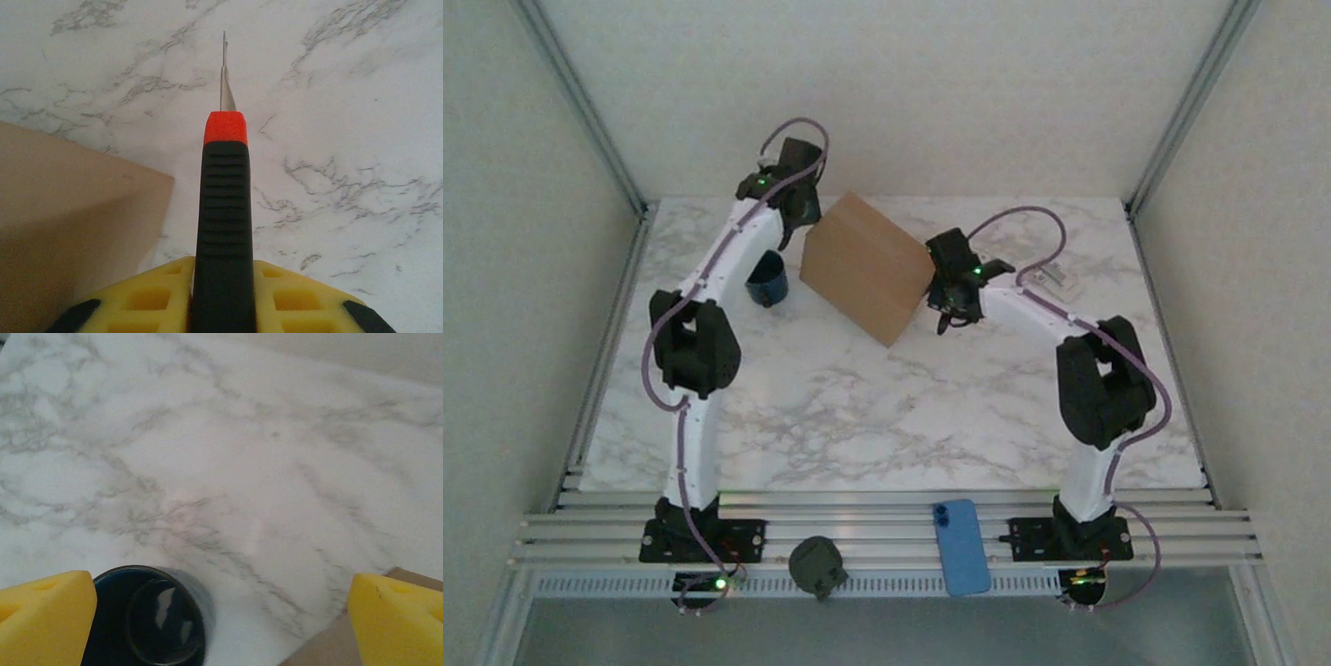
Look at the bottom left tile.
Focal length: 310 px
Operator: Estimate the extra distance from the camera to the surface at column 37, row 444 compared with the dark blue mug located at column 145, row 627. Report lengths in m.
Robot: 0.056 m
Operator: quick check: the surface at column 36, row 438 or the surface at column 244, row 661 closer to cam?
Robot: the surface at column 244, row 661
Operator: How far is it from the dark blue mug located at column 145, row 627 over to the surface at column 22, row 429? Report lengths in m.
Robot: 0.244 m
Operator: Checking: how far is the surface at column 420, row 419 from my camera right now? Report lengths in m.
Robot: 0.282 m
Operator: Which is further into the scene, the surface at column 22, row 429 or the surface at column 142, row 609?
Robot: the surface at column 22, row 429
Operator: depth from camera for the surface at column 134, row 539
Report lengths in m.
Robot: 0.282 m
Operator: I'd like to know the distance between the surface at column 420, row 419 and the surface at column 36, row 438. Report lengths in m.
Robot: 0.384 m
